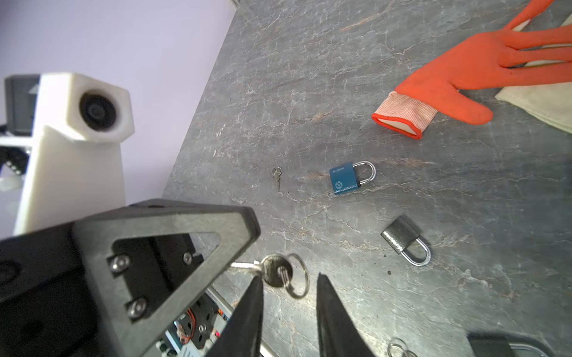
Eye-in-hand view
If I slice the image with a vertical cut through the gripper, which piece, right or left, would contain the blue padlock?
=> Right
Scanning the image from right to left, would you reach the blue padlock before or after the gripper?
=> Before
